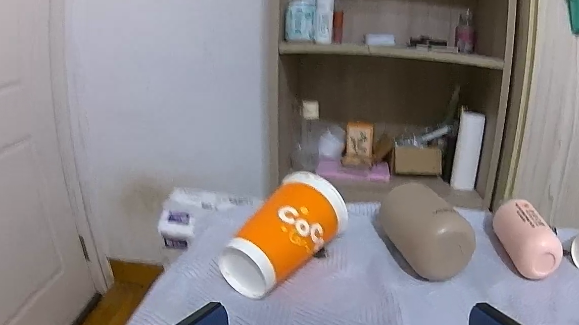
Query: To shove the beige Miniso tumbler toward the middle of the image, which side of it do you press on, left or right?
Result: right
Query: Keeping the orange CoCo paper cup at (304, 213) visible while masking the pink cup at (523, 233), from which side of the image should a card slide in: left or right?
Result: right
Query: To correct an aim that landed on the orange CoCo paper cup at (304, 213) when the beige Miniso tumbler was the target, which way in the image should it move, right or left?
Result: right
